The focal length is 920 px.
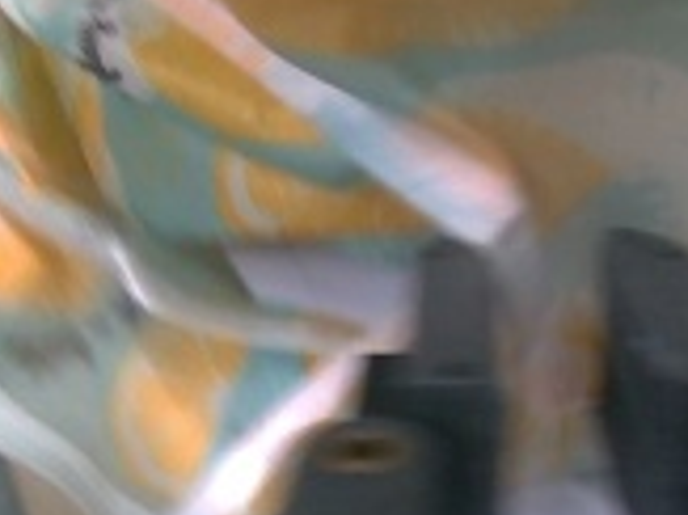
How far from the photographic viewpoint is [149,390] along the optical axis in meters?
0.15

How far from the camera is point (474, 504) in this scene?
79 millimetres

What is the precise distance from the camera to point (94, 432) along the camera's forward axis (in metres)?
0.15

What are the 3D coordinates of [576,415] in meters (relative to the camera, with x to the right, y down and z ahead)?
(0.030, 0.020, 0.114)

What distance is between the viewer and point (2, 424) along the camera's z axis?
6.22 inches

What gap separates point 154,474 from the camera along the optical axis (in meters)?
0.14

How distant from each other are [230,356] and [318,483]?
0.07 m

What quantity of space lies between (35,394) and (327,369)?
54 millimetres

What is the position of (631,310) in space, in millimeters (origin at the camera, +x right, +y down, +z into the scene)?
(28, 5, 86)

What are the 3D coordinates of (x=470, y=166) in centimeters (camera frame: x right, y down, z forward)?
(1.3, -0.9, 9.2)

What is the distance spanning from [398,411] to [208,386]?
2.70 inches

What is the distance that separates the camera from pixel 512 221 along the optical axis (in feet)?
0.31

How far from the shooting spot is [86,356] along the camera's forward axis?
15.5 cm

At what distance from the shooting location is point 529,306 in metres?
0.11

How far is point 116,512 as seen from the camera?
14.6 centimetres
